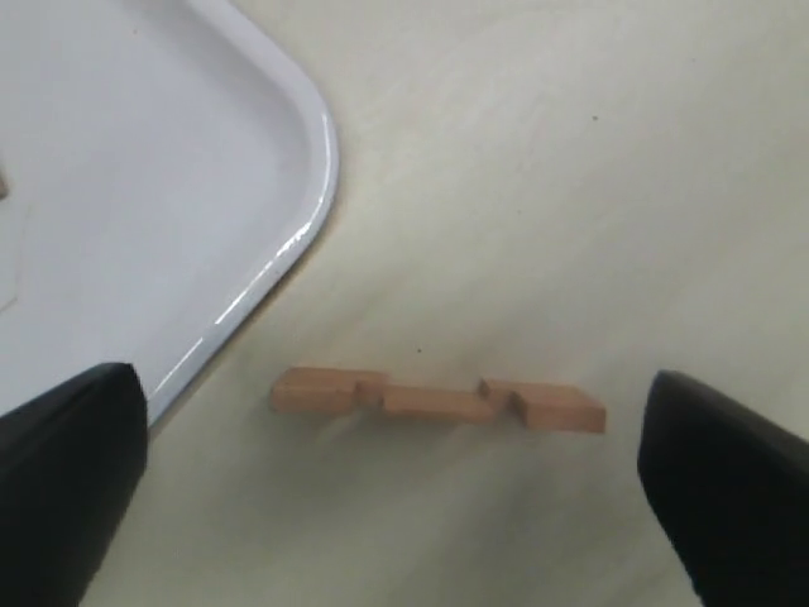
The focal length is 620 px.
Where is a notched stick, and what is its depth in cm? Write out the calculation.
Location: (436, 400)
Opposite edges: (274, 388), (605, 411)
Size in the image = √((605 − 274)² + (411 − 388)²) = 332 px
True size ≈ 7.3 cm
Depth = focal length × true size ÷ size in the image = 620 × 7.3 ÷ 332 = 13.6 cm
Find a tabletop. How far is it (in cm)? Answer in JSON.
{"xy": [607, 152], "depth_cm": 15.9}
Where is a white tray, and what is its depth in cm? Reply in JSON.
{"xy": [166, 190], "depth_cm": 15.9}
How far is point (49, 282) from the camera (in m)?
0.159
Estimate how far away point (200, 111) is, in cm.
15.9
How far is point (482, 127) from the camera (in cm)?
15.9
